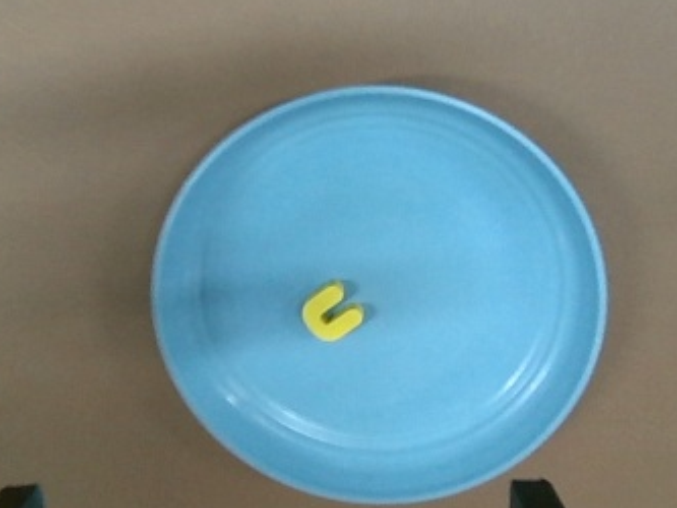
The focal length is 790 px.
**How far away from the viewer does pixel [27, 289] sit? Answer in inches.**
14.9 in

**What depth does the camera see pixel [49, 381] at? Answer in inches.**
15.6 in

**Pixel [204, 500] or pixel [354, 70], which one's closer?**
Pixel [354, 70]

